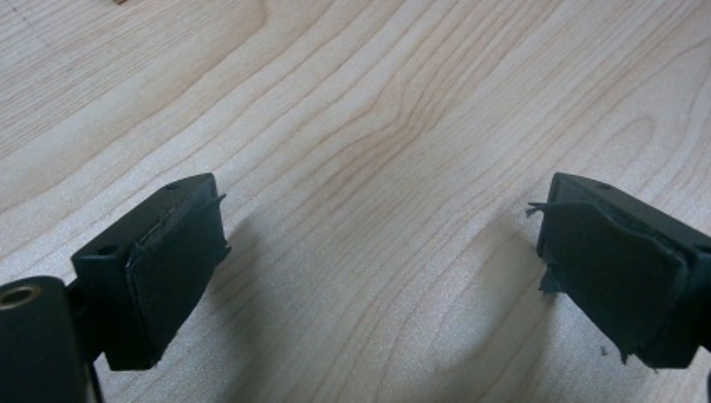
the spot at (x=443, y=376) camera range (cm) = 8.7
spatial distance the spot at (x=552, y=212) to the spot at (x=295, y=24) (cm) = 10.5
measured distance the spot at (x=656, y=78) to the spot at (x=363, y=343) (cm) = 13.0
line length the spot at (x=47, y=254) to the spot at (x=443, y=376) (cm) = 11.0
